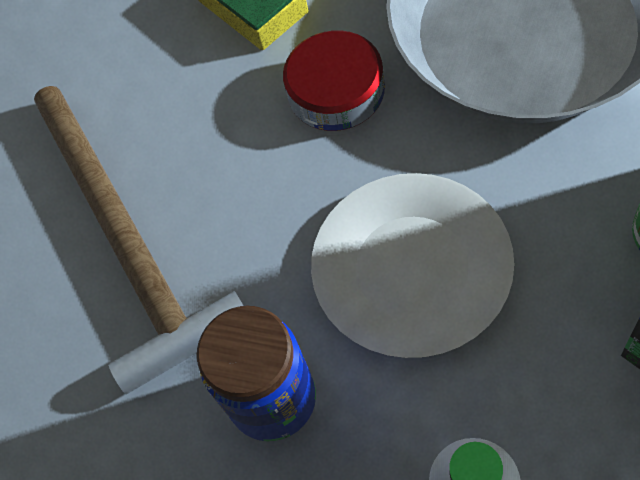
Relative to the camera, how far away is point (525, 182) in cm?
75.9

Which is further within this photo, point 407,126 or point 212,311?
point 407,126

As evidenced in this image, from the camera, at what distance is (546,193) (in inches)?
29.62

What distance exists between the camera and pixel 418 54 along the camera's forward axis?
809 millimetres

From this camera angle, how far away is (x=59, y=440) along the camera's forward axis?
71.3 centimetres

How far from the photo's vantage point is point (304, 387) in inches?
25.53

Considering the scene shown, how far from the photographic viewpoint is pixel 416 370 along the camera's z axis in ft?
2.304

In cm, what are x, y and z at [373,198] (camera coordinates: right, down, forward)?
(4.3, -3.3, 75.7)

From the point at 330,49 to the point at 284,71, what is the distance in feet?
0.142

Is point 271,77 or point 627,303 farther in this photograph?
point 271,77

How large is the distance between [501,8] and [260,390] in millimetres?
431

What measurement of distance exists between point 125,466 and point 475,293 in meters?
0.292

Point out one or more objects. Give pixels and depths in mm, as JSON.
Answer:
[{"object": "jar", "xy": [256, 373], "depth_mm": 598}, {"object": "plate", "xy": [412, 265], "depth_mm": 735}]

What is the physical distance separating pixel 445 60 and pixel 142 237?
301mm

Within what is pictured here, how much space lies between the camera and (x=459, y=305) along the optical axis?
0.713 meters

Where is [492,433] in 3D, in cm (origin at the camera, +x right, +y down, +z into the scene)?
(12.4, 13.9, 67.5)

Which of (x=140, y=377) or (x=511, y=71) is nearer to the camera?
(x=140, y=377)

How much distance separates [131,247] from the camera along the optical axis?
749 mm
